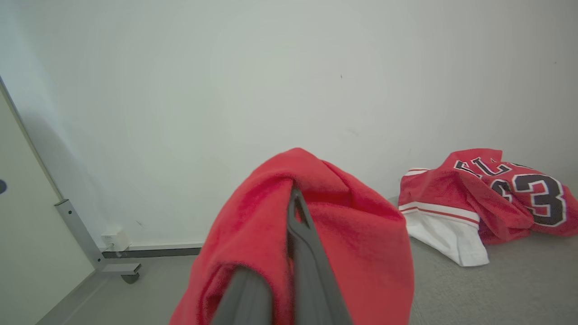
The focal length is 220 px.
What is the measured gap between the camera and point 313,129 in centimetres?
68.1

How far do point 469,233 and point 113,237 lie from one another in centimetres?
120.3

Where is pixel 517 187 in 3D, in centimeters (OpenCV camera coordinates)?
(26.5, 0.9, 24.1)

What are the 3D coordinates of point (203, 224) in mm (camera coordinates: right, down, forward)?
(-342, 181, 890)

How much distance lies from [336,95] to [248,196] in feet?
2.021

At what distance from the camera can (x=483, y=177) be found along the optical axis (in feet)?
0.887

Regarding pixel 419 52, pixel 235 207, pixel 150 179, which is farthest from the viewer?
pixel 150 179

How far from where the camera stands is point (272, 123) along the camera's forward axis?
0.692 meters

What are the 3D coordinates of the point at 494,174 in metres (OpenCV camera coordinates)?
(0.263, -0.007, 0.270)

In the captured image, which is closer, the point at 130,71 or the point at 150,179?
the point at 130,71

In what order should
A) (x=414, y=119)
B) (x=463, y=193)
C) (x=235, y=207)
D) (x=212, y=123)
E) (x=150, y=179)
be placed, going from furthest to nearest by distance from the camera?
(x=150, y=179), (x=212, y=123), (x=414, y=119), (x=463, y=193), (x=235, y=207)

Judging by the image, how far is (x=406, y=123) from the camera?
0.636m

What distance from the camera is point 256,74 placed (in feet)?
2.098

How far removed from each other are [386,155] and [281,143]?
331 millimetres

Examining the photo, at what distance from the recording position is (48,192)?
2.376ft

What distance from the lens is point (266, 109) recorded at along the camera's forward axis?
26.63 inches

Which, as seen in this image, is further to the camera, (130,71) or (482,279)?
(130,71)

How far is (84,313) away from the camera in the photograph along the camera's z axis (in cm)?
75.8

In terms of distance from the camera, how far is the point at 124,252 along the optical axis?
97.9 centimetres

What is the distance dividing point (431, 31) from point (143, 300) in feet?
4.025

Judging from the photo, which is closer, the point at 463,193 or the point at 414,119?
the point at 463,193

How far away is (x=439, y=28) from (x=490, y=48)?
14.4 cm

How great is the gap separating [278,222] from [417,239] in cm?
34.6
